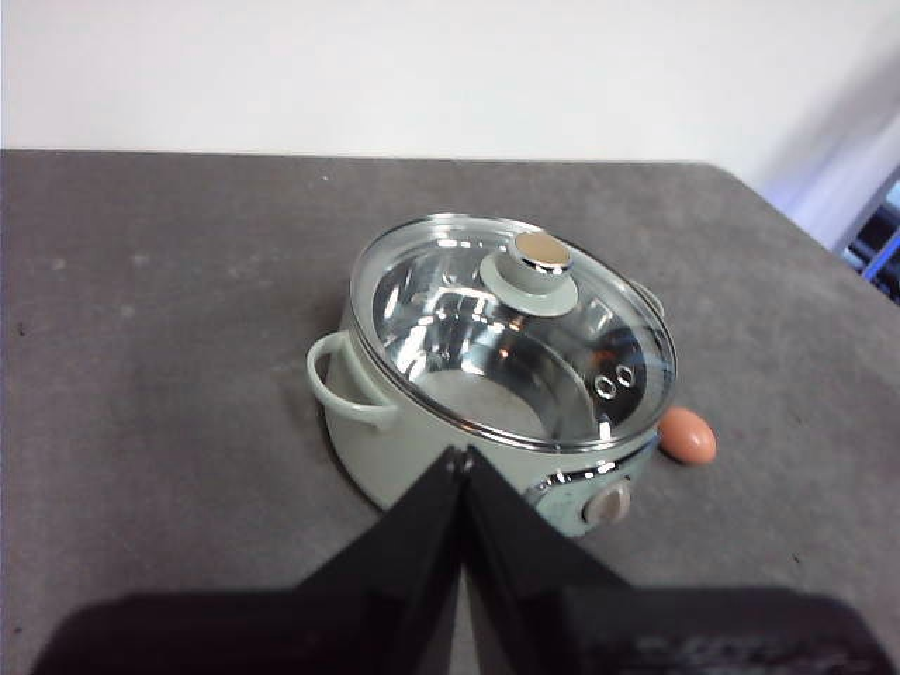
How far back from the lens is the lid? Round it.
Approximately 55 cm.
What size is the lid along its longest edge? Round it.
About 23 cm.
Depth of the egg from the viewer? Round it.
Estimated at 56 cm.
